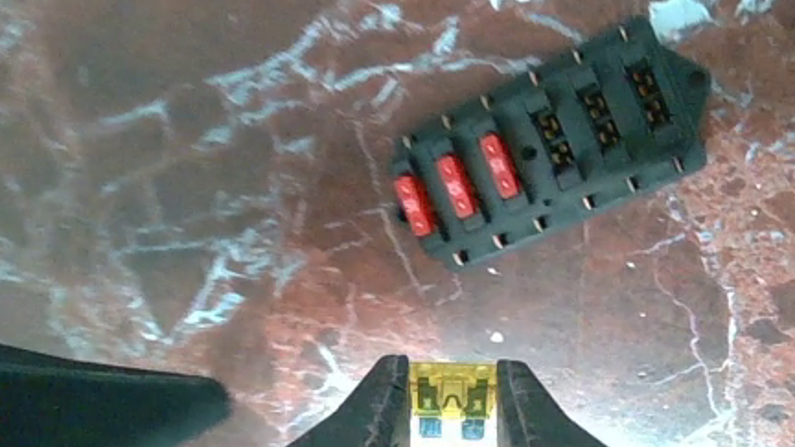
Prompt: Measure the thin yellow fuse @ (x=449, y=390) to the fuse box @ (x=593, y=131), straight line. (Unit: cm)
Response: About 10.7 cm, straight-line.

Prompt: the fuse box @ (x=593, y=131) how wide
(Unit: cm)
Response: Probably around 4.9 cm.

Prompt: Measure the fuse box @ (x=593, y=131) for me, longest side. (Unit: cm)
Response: Approximately 10.5 cm.

